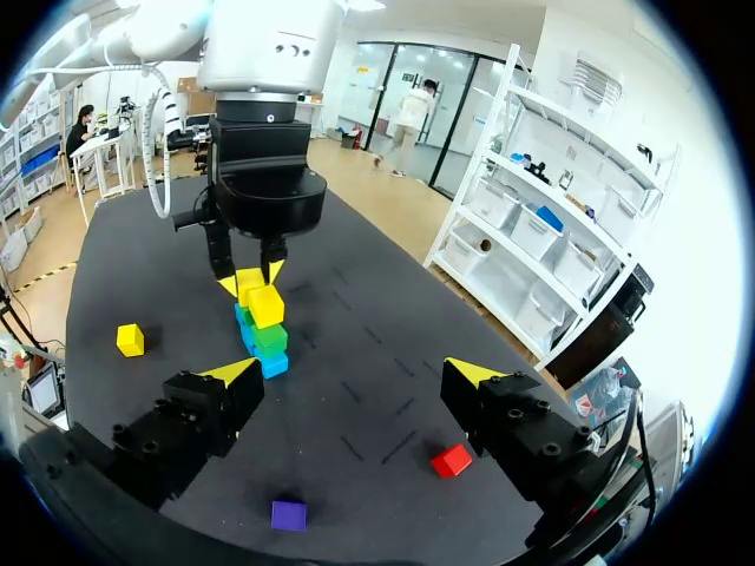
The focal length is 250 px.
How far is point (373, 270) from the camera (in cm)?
46.5
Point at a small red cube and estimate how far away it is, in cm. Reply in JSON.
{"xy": [452, 462], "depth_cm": 20.2}
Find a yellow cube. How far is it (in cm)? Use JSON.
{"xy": [266, 303], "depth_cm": 23.6}
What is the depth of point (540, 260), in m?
1.196
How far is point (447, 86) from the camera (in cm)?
247.2
